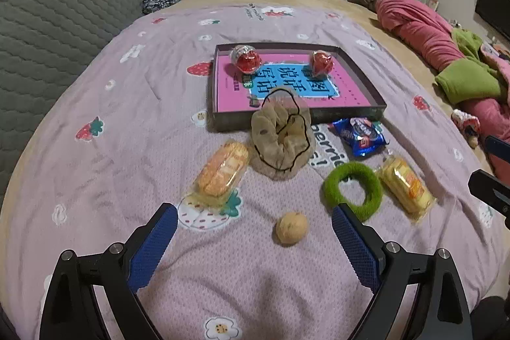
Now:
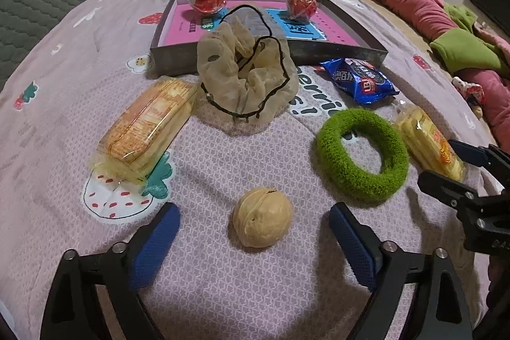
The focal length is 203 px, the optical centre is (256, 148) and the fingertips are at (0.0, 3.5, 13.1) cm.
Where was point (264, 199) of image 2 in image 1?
[293, 218]
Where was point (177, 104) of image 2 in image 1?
[243, 162]
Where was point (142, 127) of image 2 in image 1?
[223, 176]
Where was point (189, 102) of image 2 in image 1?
[248, 159]
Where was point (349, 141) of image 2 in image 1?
[346, 183]
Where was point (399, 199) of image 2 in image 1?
[375, 220]
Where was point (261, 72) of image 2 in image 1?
[291, 139]
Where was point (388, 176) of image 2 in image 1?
[365, 207]
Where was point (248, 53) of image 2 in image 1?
[283, 123]
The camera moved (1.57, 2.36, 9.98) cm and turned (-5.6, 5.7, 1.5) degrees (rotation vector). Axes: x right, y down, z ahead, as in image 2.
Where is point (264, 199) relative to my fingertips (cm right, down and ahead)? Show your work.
Match in image 1: (293, 218)
Lens distortion: small
Without the rotation = (293, 218) rotated by (5.6, -5.7, -1.5) degrees = (273, 195)
Parallax in x = 273 - 264 = 9 px, too small to triangulate
Estimated depth ≈ 10.5 cm
Right of the camera = (x - centre x) * depth / focal length = (264 - 256) * 10.5 / 203 = 0.4 cm
Down from the camera = (y - centre y) * depth / focal length = (199 - 148) * 10.5 / 203 = 2.6 cm
From the fingertips = (right, down, depth) - fingertips = (0.4, 2.6, 10.5) - (0.0, 3.5, 13.1) = (0.4, -0.9, -2.6) cm
Would the fingertips close on that exact spot? maybe
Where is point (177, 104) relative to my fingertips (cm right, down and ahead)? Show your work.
Match in image 1: (243, 162)
Lens distortion: too large to triangulate
Estimated depth ≈ 12.8 cm
Right of the camera ≈ -5.4 cm
Down from the camera ≈ -3.0 cm
From the fingertips = (right, down, depth) - fingertips = (-5.4, -3.0, 12.8) - (0.0, 3.5, 13.1) = (-5.4, -6.5, -0.3) cm
Would the fingertips close on that exact spot? no
